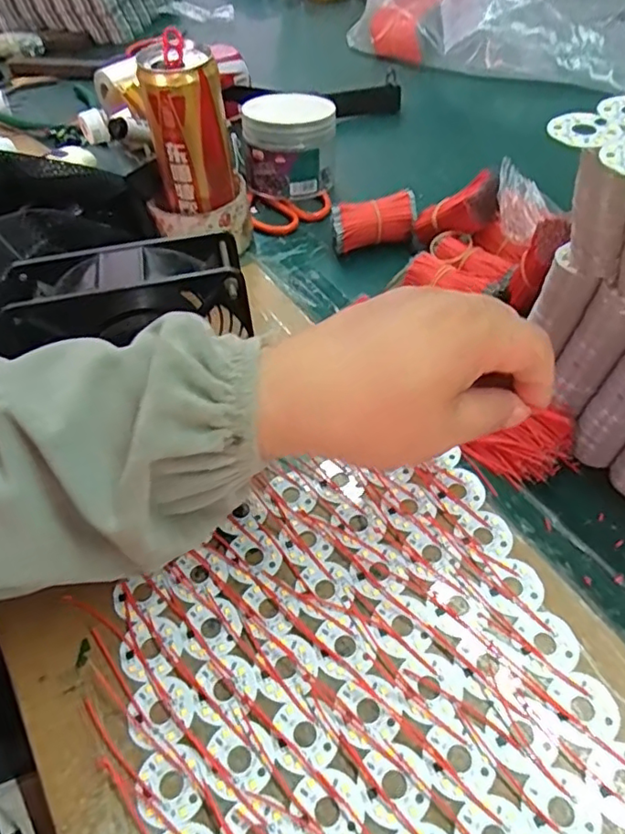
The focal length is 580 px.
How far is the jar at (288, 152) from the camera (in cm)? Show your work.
Endpoints: (291, 92), (291, 200)
Real size ≈ 9.9 cm
Size in pixels = 200 - 92 = 108 px
Distance from the camera = focal length × real size / size in pixels = 580 × 9.9 / 108 = 53.2 cm
